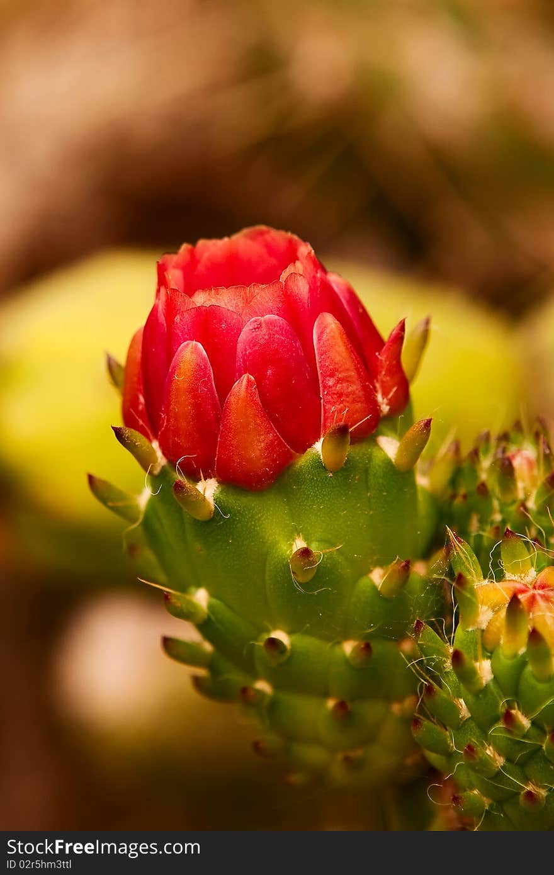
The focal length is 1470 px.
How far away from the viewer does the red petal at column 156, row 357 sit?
Estimated at 13.1 cm.
